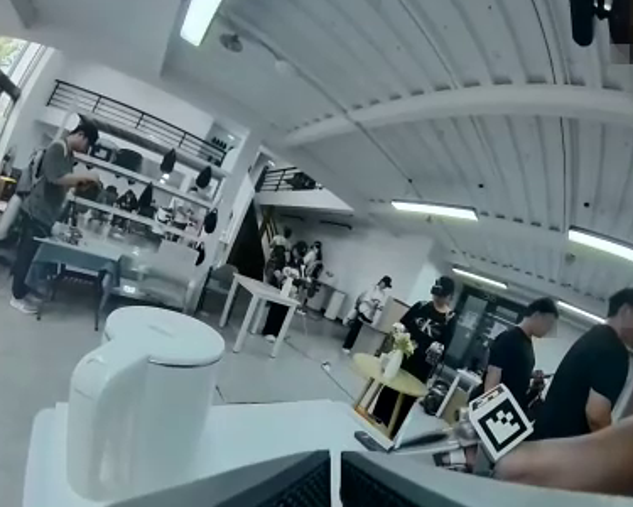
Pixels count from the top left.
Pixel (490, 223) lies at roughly 309 centimeters from the camera.
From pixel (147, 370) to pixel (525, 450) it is 45 centimeters.
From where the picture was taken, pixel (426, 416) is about 264 centimeters away.
